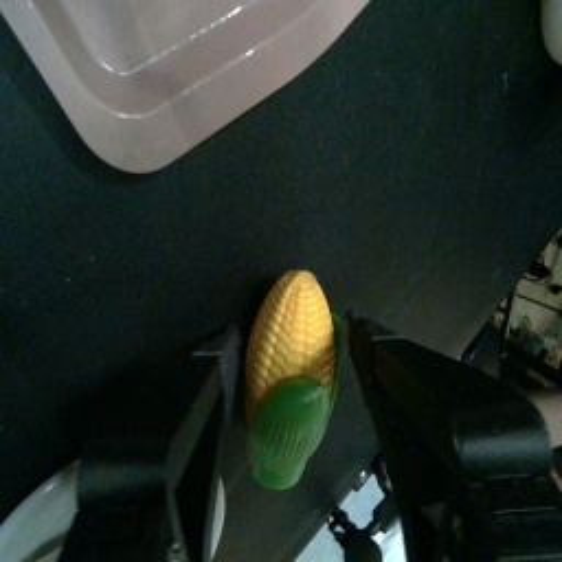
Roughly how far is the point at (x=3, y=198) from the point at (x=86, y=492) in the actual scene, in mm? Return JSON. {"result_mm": 65}
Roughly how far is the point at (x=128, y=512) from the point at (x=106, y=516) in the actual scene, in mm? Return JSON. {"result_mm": 5}
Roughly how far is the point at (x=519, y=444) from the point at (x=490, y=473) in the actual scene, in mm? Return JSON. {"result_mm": 7}
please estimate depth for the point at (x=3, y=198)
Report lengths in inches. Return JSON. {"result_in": 3.6}
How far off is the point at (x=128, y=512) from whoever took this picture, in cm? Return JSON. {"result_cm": 7.0}
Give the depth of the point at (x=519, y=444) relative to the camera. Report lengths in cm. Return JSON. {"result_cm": 7.1}
